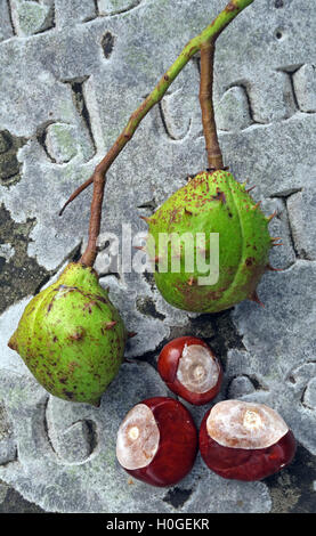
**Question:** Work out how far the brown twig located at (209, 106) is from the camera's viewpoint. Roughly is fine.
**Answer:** 299mm

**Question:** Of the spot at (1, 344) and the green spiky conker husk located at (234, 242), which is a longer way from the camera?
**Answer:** the spot at (1, 344)

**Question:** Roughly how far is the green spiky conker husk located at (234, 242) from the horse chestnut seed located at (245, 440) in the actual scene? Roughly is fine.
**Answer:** 75mm

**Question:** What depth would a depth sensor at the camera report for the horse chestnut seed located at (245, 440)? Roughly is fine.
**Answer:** 310mm

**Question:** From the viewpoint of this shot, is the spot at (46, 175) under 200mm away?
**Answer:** no

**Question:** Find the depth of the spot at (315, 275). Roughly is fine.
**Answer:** 342mm

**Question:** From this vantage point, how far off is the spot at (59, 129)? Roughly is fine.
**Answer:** 352mm

